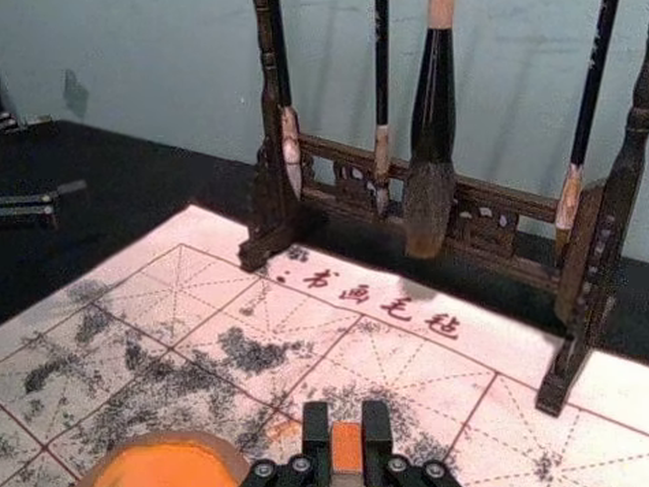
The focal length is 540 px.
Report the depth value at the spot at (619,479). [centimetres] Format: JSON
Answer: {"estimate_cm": 27.2}
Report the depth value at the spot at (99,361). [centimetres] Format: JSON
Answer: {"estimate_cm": 37.5}
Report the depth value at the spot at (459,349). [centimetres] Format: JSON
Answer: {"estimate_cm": 35.4}
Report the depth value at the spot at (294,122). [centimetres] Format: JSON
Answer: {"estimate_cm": 39.4}
